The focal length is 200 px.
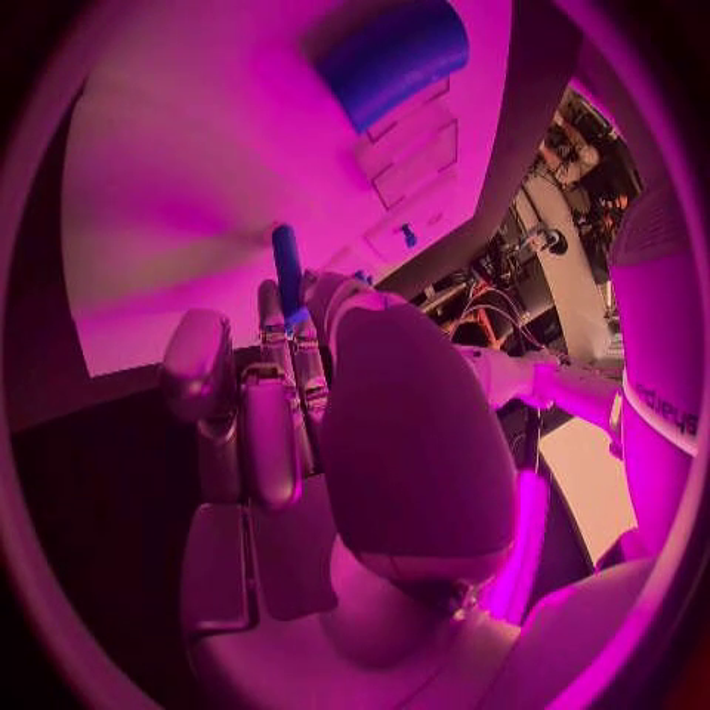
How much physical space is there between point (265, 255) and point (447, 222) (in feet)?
0.833

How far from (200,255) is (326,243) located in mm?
110

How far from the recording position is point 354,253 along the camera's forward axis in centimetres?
21.8

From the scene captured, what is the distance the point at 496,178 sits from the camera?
0.186 meters

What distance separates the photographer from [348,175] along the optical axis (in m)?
0.118

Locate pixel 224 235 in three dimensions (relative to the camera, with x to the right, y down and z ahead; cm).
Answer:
(-8.2, -6.2, 10.6)

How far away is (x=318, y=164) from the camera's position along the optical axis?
101 millimetres

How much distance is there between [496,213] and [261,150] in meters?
0.436

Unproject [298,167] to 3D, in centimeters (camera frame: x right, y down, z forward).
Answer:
(-3.1, -8.9, 9.6)

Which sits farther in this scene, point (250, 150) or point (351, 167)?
point (351, 167)

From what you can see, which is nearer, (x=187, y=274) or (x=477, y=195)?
(x=187, y=274)

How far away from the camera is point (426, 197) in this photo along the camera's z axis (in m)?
0.169

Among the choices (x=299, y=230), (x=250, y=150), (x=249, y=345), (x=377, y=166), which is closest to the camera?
(x=250, y=150)

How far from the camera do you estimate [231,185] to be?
0.082 m

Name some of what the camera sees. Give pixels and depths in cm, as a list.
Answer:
- small blue peg (289,266): 11.4 cm

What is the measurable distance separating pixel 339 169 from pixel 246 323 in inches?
7.03

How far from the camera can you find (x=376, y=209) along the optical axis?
0.539 ft

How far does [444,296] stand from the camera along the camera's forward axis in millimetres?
1441
